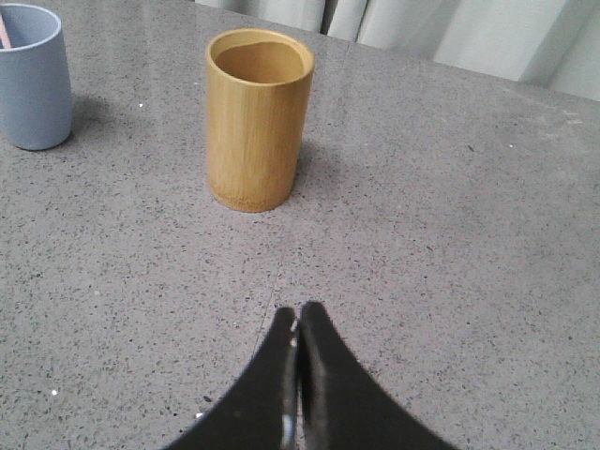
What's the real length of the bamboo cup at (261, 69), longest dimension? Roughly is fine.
6 inches
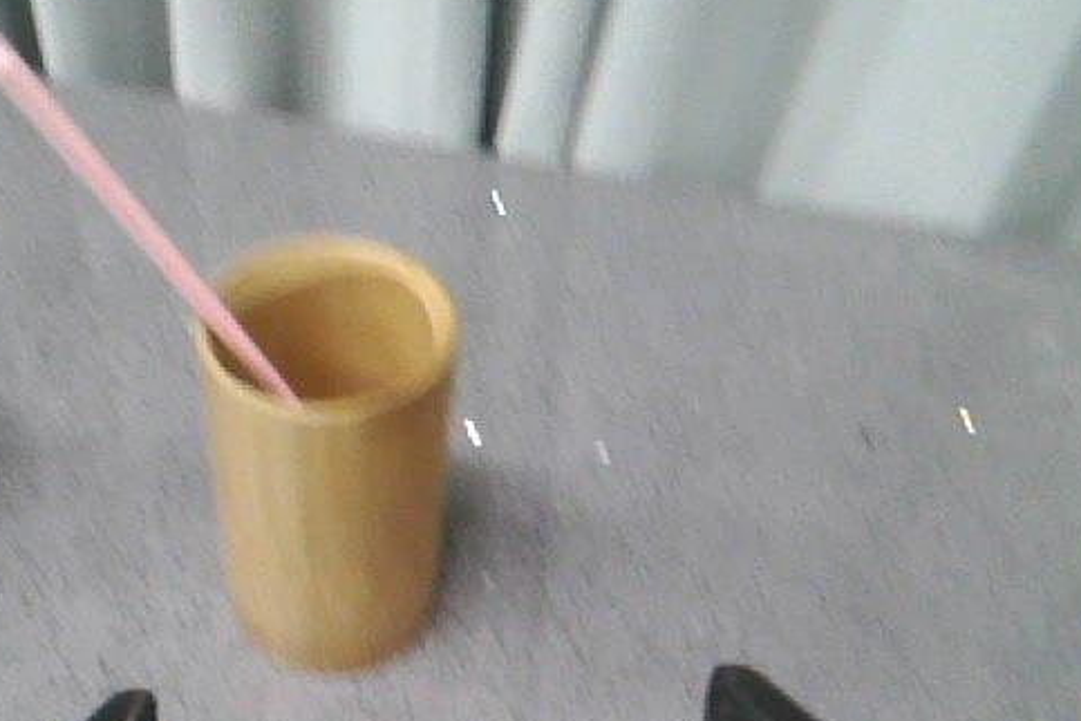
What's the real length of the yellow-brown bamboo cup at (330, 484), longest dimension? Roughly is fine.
6 inches
